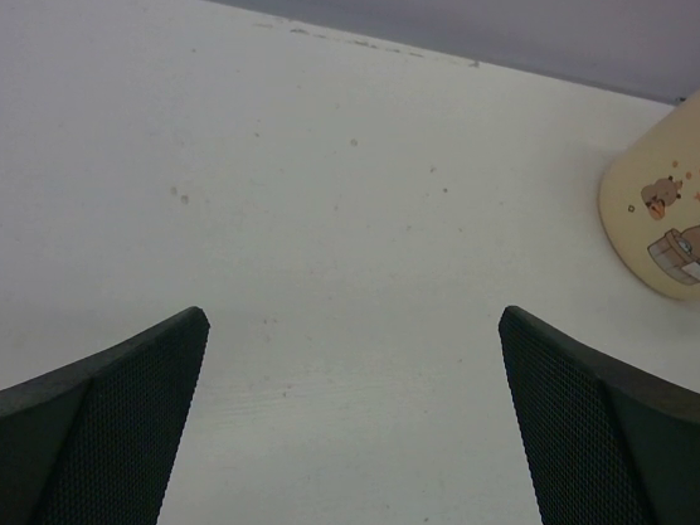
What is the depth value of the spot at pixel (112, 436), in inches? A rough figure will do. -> 4 inches
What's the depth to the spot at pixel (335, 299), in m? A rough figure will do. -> 0.42 metres
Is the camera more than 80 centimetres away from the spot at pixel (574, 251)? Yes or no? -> no
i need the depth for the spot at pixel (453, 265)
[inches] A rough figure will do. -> 19 inches
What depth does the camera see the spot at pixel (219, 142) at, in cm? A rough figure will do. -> 45 centimetres
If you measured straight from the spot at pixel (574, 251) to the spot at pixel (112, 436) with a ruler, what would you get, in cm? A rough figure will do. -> 54 centimetres
